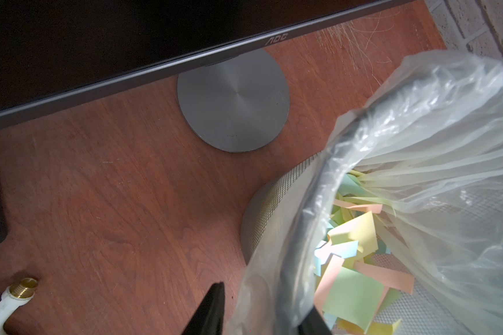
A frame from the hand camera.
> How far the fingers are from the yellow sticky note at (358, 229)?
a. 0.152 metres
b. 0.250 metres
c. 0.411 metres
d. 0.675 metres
a.
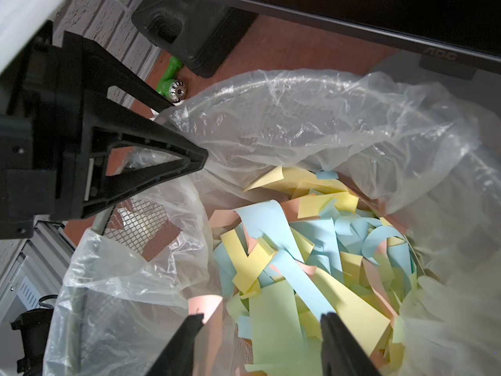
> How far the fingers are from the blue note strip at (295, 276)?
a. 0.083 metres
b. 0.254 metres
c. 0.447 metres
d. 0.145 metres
d.
